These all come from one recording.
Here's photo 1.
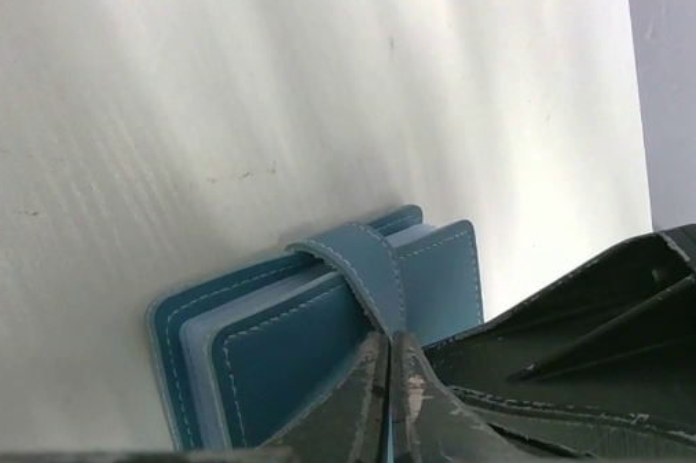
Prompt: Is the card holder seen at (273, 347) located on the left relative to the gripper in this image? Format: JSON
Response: {"estimate": true}

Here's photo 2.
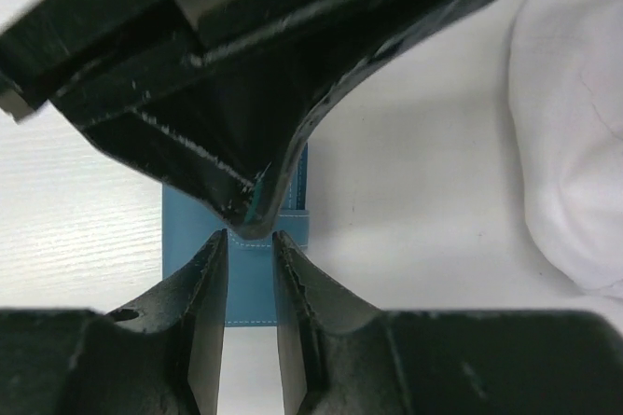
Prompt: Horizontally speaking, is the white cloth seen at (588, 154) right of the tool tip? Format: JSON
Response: {"estimate": true}

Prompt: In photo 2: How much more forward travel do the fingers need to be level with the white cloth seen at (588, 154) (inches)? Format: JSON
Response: {"estimate_in": 2.6}

